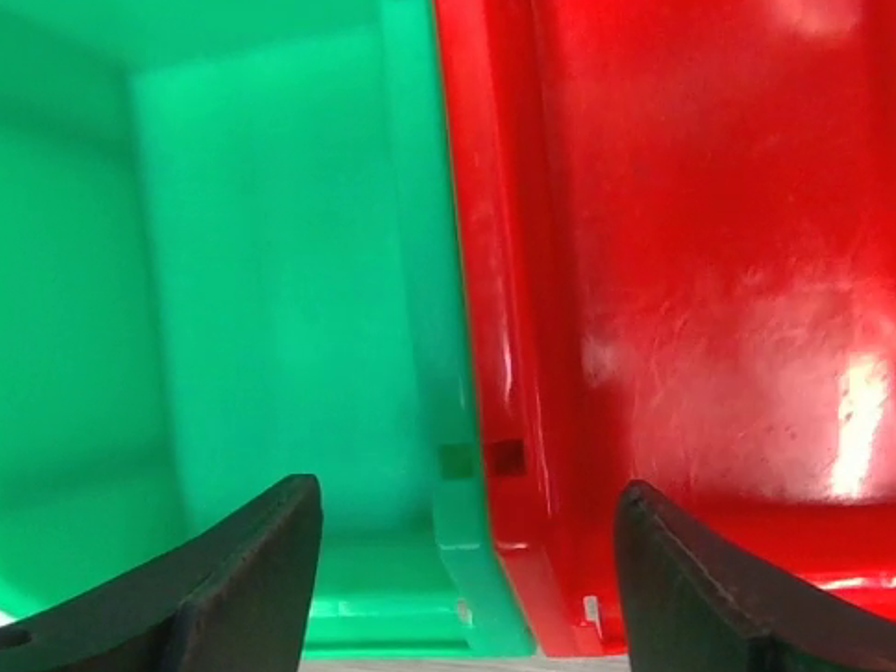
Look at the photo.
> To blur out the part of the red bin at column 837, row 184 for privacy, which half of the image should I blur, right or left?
Right
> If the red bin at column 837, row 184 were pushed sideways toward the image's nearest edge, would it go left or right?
Right
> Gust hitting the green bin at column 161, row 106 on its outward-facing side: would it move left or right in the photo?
Right
